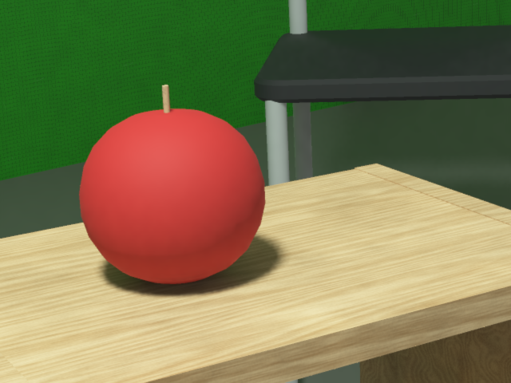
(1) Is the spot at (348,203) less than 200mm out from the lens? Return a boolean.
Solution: false
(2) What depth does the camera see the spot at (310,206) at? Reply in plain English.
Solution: The z-distance from the camera to the spot at (310,206) is 581mm.
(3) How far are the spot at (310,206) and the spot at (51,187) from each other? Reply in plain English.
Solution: distance from the spot at (310,206) to the spot at (51,187) is roughly 2395mm
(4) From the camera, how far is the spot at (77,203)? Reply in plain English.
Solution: The estimated depth of the spot at (77,203) from the camera is 2791mm.
